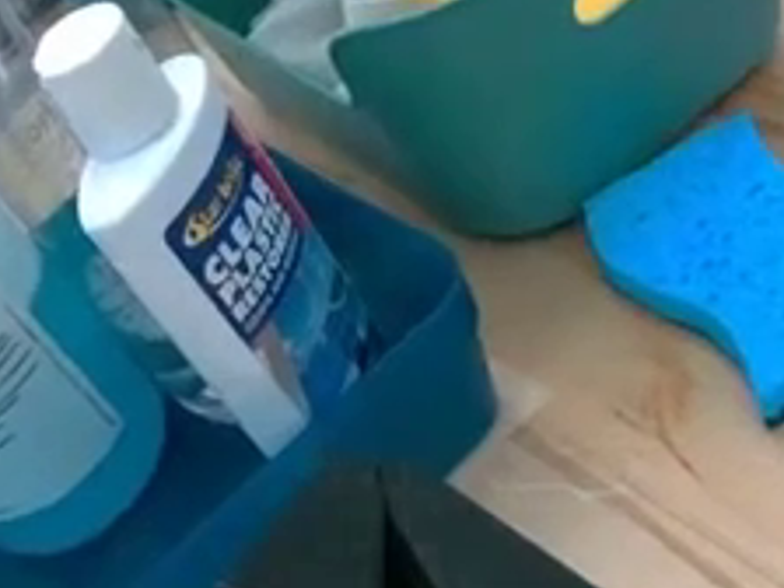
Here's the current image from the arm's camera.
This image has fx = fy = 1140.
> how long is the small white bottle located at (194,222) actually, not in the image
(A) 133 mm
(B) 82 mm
(A)
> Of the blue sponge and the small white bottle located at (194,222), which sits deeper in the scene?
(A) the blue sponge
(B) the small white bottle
(A)
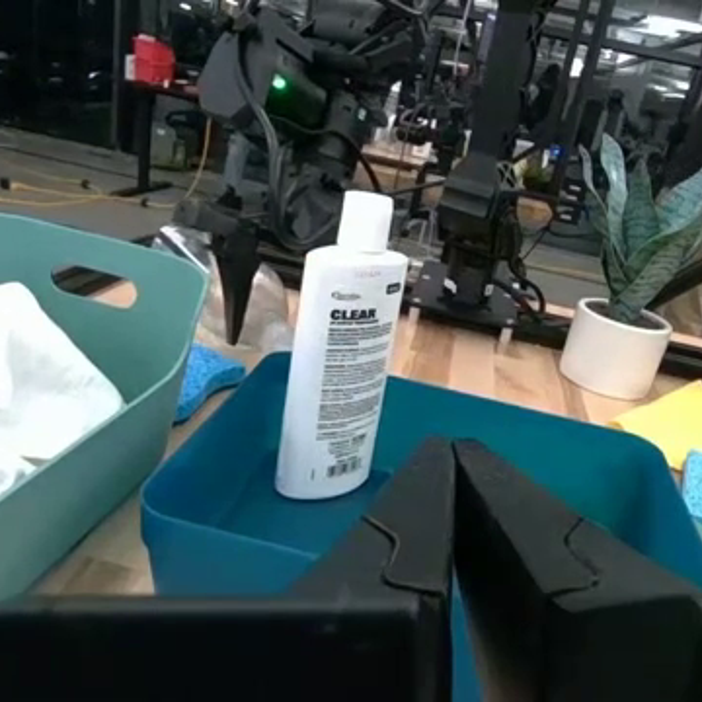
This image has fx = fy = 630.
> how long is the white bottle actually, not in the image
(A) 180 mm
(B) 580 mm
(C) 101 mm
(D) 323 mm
(A)
